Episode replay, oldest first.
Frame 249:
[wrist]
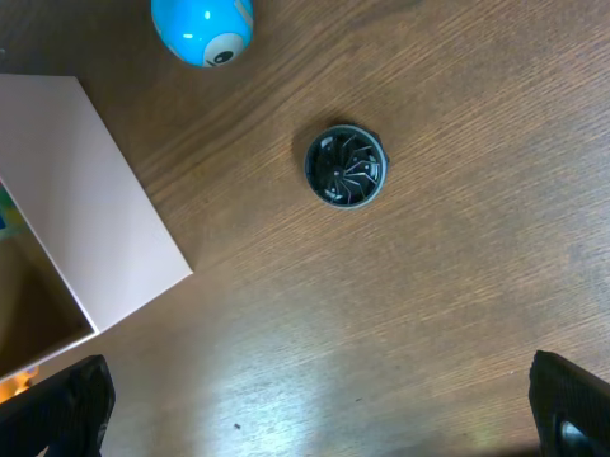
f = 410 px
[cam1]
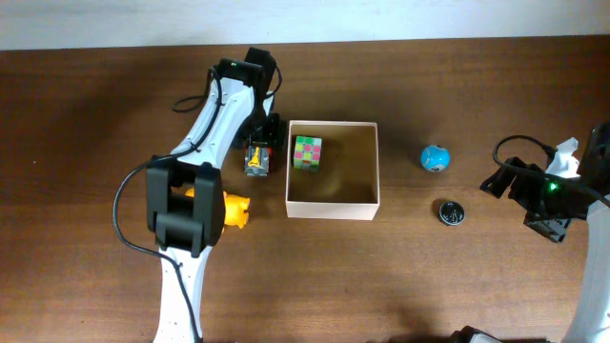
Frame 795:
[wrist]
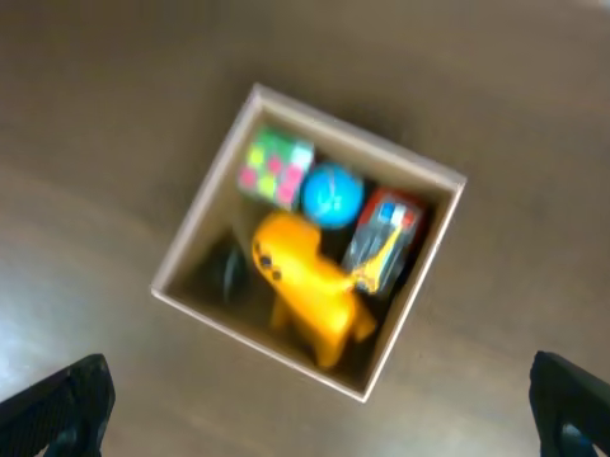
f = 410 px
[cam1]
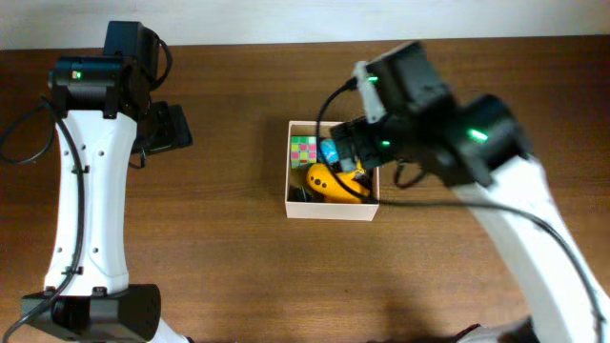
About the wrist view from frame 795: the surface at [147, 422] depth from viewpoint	41.4 cm
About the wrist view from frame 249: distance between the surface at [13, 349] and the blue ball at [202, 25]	34.4 cm
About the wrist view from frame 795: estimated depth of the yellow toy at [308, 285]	35.7 cm
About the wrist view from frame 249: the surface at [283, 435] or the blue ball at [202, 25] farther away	the surface at [283, 435]
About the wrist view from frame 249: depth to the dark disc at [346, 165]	25.4 cm
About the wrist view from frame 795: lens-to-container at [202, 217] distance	35.2 cm
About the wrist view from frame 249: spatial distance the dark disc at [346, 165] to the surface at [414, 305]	11.5 cm
